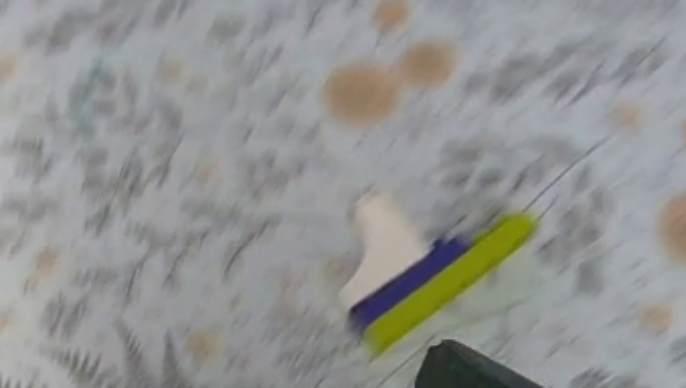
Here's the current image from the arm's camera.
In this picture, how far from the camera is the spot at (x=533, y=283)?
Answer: That's 45.6 cm.
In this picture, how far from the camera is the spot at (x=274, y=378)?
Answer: That's 43.0 cm.
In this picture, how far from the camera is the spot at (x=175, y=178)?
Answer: That's 47.2 cm.
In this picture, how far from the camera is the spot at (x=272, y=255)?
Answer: That's 45.6 cm.
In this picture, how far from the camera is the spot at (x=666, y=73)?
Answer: That's 50.7 cm.
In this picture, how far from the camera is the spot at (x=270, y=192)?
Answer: That's 47.1 cm.
